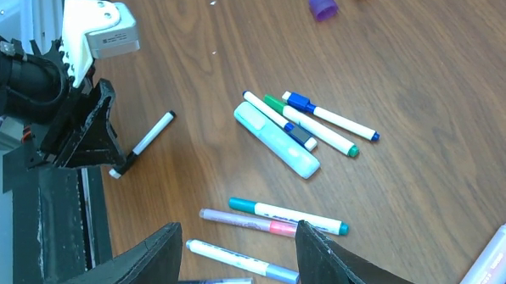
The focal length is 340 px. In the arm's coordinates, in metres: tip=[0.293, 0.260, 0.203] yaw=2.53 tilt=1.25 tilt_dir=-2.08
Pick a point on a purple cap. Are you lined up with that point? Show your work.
Purple cap: pixel (323, 8)
Going straight down, the gripper lands at: (301, 273)
Error right in the image: about 0.049 m
Error up in the image: about 0.296 m
Image right, in the arm's axes = (cos(yaw), sin(yaw)) = (cos(2.53), sin(2.53)) = (-0.819, 0.574)
Image up, in the arm's axes = (-sin(yaw), cos(yaw)) = (-0.574, -0.819)
Move = error right * image right + error up * image up = 0.049 * (-0.819, 0.574) + 0.296 * (-0.574, -0.819) = (-0.210, -0.214) m
Goal = tip + move = (0.293, 0.260) + (-0.210, -0.214) = (0.083, 0.046) m
Distance to move = sqrt((-0.210)^2 + (-0.214)^2) = 0.300 m
Lined up (within 0.02 m)? 0.300 >= 0.02, so no
